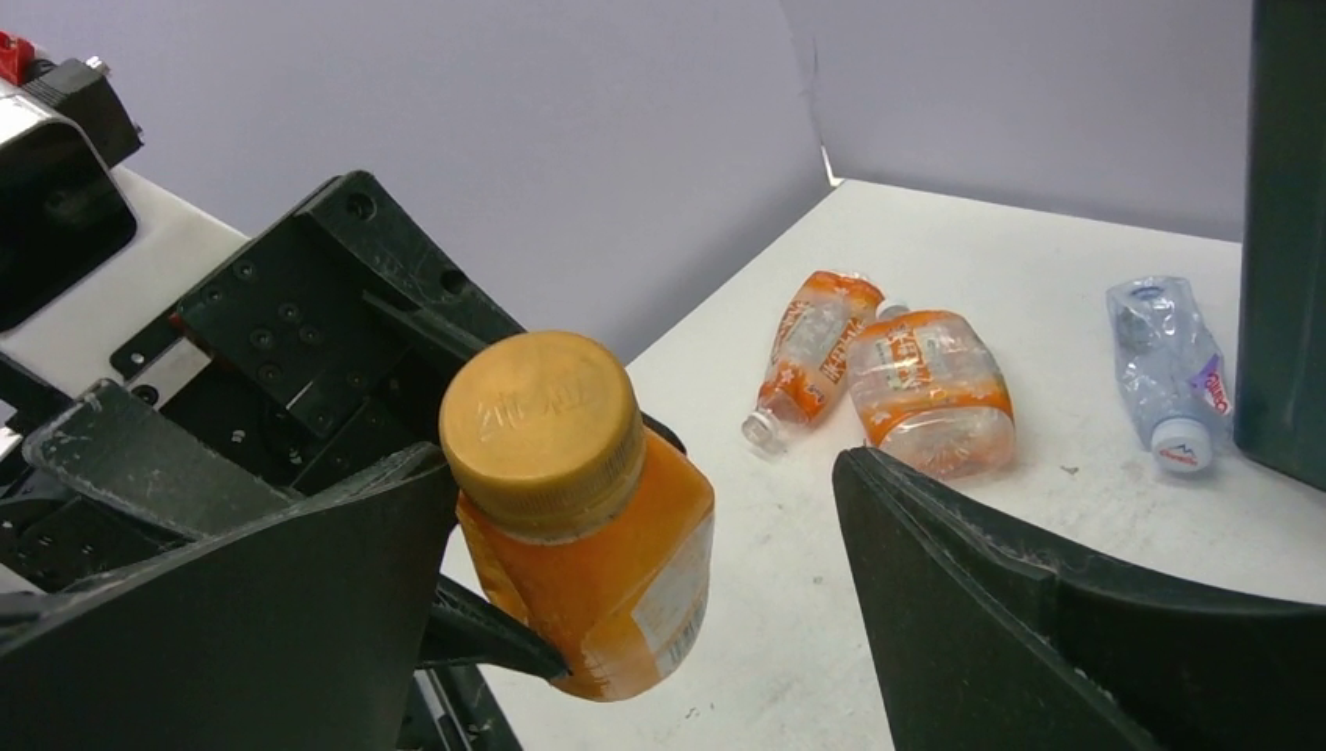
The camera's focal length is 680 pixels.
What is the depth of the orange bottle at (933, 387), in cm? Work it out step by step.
Actual size: about 10.6 cm
Edges: (858, 413), (997, 366)
Size in pixels = sqrt((997 - 858)^2 + (413 - 366)^2) = 147 px
Depth = focal length * actual size / size in pixels = 680 * 10.6 / 147 = 49.0 cm
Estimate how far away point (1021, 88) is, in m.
0.639
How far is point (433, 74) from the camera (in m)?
0.613
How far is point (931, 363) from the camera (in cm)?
52.5
